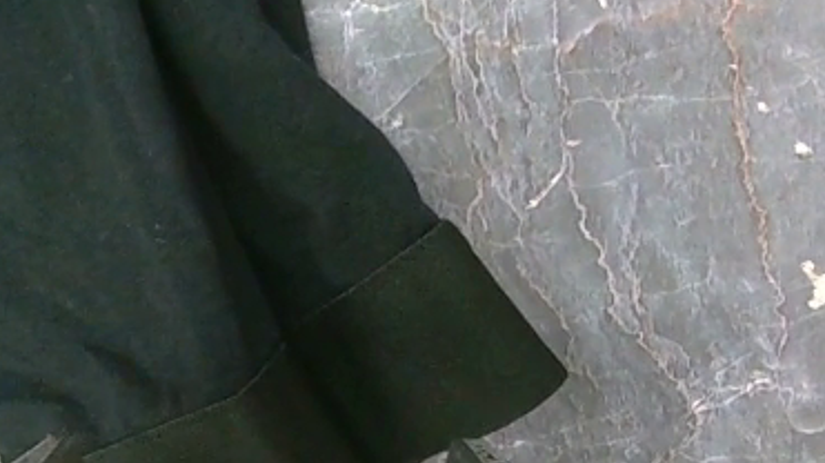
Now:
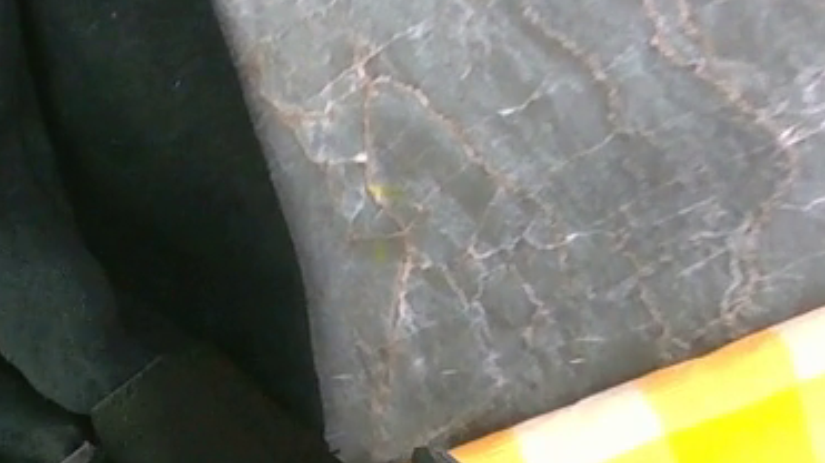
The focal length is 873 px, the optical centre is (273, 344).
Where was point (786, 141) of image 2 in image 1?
[696, 407]
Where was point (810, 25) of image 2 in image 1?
[727, 327]
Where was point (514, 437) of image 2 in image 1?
out of view
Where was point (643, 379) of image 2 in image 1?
out of view
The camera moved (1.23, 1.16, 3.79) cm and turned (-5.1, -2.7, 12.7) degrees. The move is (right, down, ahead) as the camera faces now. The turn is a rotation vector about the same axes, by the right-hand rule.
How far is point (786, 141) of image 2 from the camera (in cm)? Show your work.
In image 1: (696, 407)
Lens distortion: small
Corrected for the turn = (696, 407) rotated by (5.1, 2.7, -12.7) degrees = (744, 229)
Disparity in y = 229 − 141 = 88 px
Pixels from centre = 229 − 344 = -115 px
Depth = (focal length × move down − pixels from centre × move ahead) ÷ disparity = (873 × 1.16 − (-115) × 3.79) ÷ 88 = (1012.68 − (-435.85)) ÷ 88 = 1448.53 ÷ 88 = 16.5 cm
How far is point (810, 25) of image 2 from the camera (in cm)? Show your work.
In image 1: (727, 327)
Lens distortion: small
Corrected for the turn = (727, 327) rotated by (5.1, 2.7, -12.7) degrees = (761, 140)
Disparity in y = 140 − 25 = 115 px
Pixels from centre = 140 − 344 = -204 px
Depth = (focal length × move down − pixels from centre × move ahead) ÷ disparity = (873 × 1.16 − (-204) × 3.79) ÷ 115 = (1012.68 − (-773.16)) ÷ 115 = 1785.84 ÷ 115 = 15.5 cm
